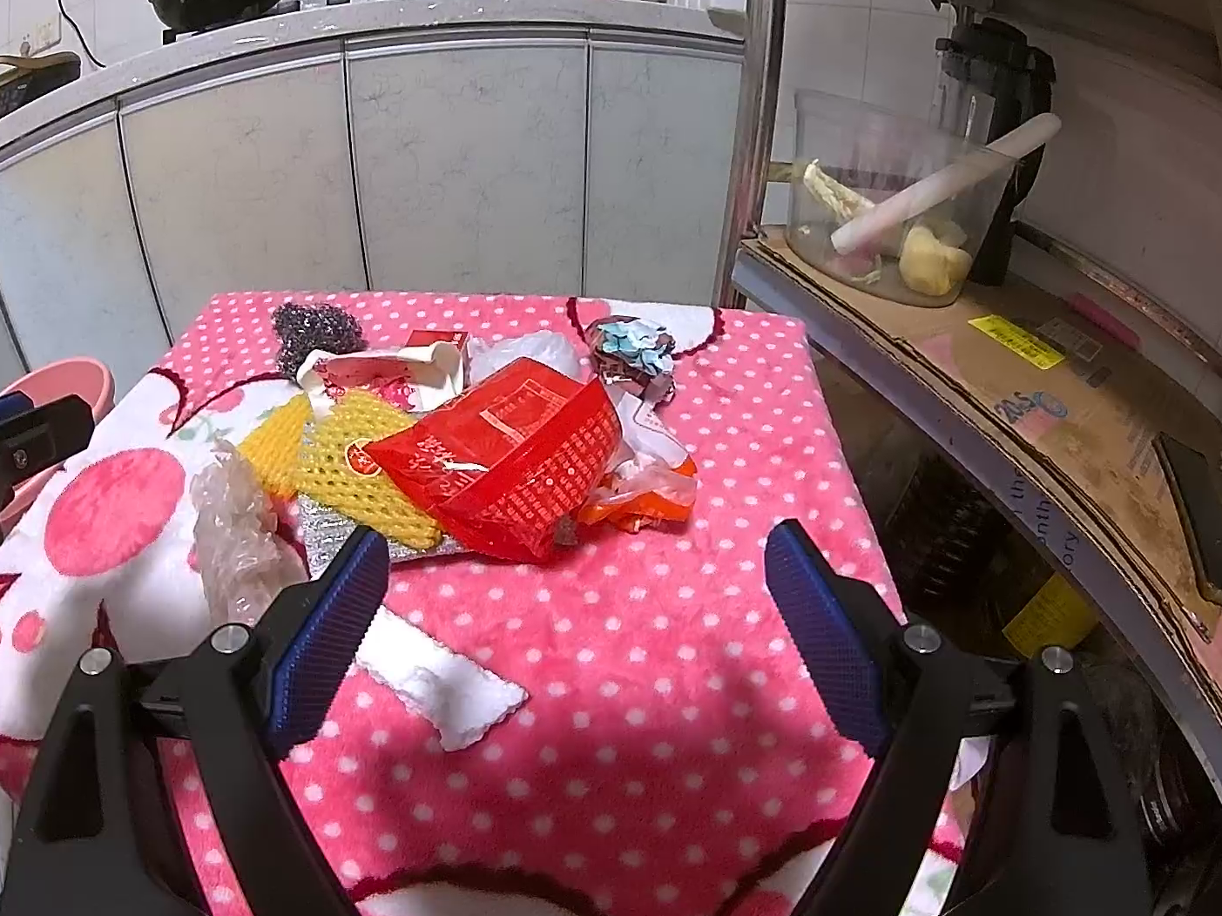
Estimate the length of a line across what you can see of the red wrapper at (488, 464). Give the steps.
Real size ≈ 8.0 cm
Opposite edges: (440, 522), (564, 376)
Size in the image = sqrt((564 - 440)^2 + (522 - 376)^2) = 192 px
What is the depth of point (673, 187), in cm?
96.6
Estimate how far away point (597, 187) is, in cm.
91.6
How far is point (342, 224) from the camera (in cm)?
78.9
